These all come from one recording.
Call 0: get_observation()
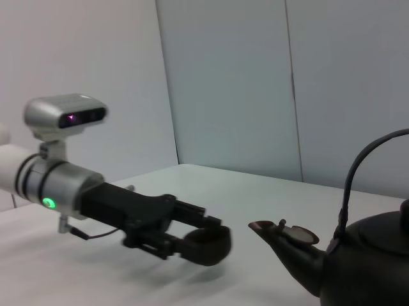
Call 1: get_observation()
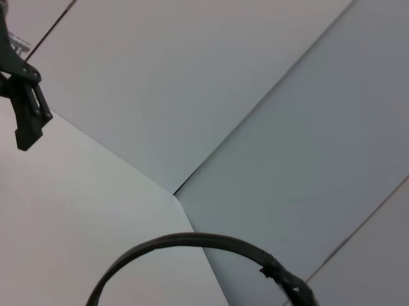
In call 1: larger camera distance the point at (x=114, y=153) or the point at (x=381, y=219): The point at (x=114, y=153)
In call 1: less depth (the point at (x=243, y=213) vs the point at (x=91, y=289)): The point at (x=91, y=289)
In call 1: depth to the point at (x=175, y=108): 31.0 inches
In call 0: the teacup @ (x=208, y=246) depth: 14.9 inches
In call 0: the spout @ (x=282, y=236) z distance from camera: 11.2 inches
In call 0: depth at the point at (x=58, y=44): 31.8 inches
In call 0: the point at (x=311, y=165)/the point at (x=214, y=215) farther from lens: The point at (x=311, y=165)
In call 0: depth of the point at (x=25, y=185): 16.7 inches
